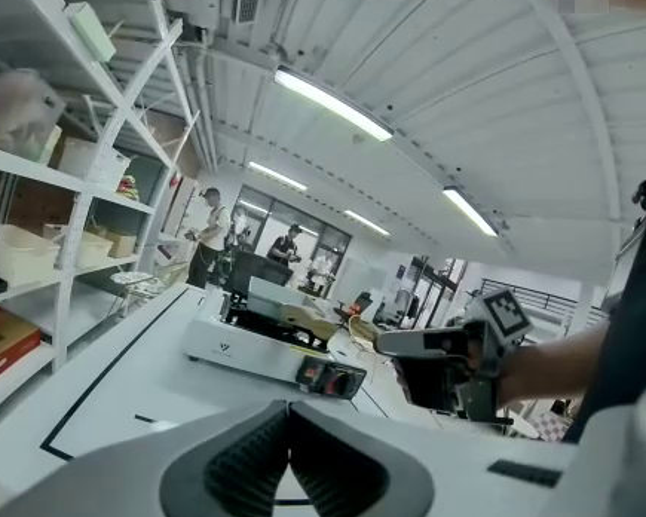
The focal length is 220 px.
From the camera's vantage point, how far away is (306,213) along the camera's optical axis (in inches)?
187.03

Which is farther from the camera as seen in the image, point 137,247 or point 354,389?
point 137,247

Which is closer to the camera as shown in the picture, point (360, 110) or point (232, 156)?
point (360, 110)

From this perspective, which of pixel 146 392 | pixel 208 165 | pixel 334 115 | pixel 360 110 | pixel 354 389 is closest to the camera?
pixel 146 392

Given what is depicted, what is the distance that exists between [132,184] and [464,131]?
2814 millimetres

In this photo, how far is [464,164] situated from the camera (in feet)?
8.029

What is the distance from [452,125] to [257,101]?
7.345 ft

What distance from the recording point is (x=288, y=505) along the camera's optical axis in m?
0.129

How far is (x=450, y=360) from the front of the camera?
221mm

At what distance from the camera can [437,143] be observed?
2.343m

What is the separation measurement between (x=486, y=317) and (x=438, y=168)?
300.8cm

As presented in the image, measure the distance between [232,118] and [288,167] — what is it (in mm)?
1291

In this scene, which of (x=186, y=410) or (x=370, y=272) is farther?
(x=370, y=272)

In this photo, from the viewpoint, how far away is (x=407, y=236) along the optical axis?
15.832ft

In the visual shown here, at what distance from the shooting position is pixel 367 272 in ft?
15.750

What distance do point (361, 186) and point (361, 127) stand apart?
2.138 metres

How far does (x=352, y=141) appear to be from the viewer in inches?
115.90

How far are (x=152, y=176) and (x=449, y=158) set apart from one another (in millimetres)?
3038

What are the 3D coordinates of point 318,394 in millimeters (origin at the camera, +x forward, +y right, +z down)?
(362, -2, 246)

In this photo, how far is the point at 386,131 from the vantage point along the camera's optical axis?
1960 millimetres

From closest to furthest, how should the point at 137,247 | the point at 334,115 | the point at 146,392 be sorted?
the point at 146,392 < the point at 137,247 < the point at 334,115

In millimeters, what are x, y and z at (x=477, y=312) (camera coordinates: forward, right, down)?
(235, 181, 56)

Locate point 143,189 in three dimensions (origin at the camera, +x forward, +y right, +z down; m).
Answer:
(1.518, -1.454, -0.641)
